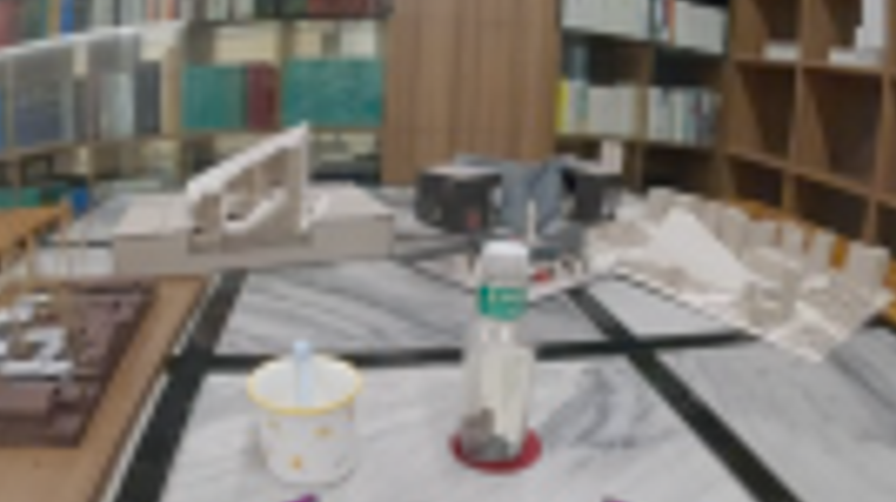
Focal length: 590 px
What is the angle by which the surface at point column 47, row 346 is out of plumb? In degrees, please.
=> 87
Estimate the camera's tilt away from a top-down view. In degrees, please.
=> 73
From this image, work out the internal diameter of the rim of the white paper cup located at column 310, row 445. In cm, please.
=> 9
